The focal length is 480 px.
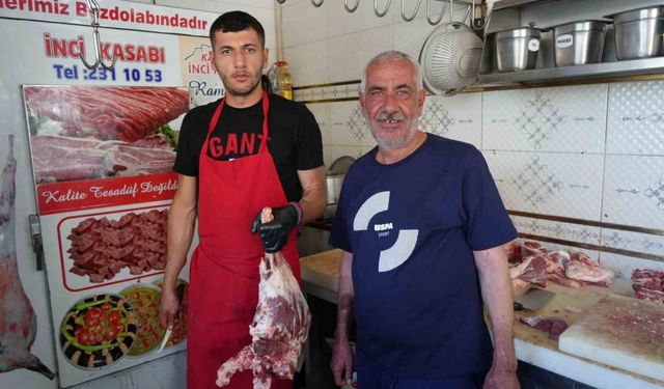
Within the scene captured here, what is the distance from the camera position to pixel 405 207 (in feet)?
5.09

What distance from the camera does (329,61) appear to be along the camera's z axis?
3.64m

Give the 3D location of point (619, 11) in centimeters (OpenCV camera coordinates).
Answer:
(118, -75, 197)

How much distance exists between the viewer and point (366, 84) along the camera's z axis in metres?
1.66

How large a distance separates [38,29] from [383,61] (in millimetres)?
1591

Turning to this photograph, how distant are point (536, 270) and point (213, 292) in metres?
1.44

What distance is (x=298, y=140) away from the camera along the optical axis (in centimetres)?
203

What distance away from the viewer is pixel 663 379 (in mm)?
1407

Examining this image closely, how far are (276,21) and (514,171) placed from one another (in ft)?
8.07

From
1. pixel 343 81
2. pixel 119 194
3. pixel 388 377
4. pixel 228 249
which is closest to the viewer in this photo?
pixel 388 377

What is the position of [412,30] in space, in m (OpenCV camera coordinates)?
(0.50, -1.02, 2.99)

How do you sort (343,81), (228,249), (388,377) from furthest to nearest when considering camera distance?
(343,81) → (228,249) → (388,377)

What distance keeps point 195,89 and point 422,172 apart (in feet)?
5.23

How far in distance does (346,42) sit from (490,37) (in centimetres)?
141

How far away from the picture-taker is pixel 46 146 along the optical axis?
2.20 meters

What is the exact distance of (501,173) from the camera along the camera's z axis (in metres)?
2.62

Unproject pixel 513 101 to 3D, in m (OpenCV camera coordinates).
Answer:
(0.95, -0.49, 2.52)

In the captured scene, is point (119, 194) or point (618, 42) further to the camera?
point (119, 194)

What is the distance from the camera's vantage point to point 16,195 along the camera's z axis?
217 centimetres

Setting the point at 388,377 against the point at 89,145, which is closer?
the point at 388,377

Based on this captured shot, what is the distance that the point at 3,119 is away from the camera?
2105 millimetres

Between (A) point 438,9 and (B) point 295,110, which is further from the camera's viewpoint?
(A) point 438,9

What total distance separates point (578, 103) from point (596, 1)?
45 cm
